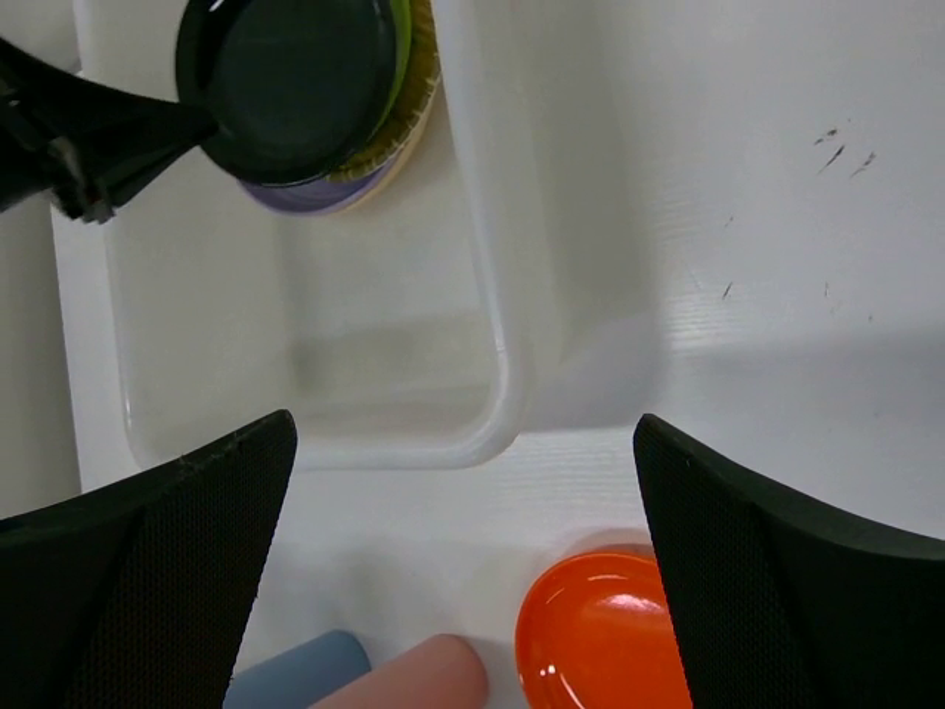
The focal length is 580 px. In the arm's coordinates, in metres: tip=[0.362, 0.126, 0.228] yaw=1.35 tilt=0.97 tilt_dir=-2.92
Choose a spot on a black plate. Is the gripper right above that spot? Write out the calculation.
Black plate: pixel (293, 74)
Spot straight below the gripper: (678, 374)
Error right in the image ≈ -0.236 m
Error up in the image ≈ 0.198 m
Image right, in the arm's axes = (cos(yaw), sin(yaw)) = (cos(1.35), sin(1.35)) = (0.219, 0.976)
Image up, in the arm's axes = (-sin(yaw), cos(yaw)) = (-0.976, 0.219)
Move = error right · image right + error up · image up = -0.236 · (0.219, 0.976) + 0.198 · (-0.976, 0.219) = (-0.245, -0.187) m
New position = tip + move = (0.362, 0.126) + (-0.245, -0.187) = (0.117, -0.061) m
Length of the move = √((-0.245)² + (-0.187)²) = 0.308 m
Lined up (within 0.02 m)? 0.308 ≥ 0.02, so no
